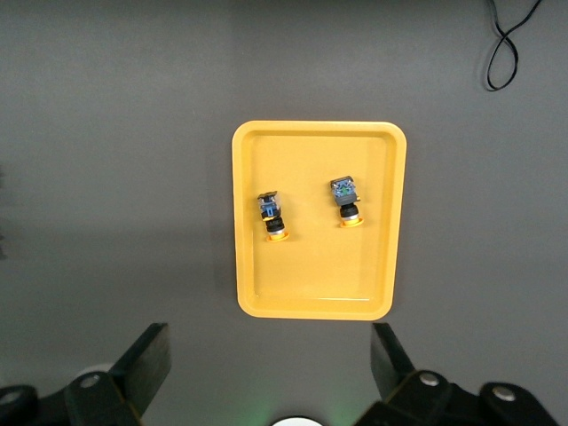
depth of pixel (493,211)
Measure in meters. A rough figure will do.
The camera is 0.56 m from pixel (493,211).

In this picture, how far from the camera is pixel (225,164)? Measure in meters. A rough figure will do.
Pixel (225,164) sits about 0.56 m away.

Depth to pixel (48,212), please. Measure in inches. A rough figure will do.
Pixel (48,212) sits about 24 in away.

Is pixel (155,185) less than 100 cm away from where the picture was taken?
Yes

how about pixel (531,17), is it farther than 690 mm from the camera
No

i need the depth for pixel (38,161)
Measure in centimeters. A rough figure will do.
Around 58 cm.

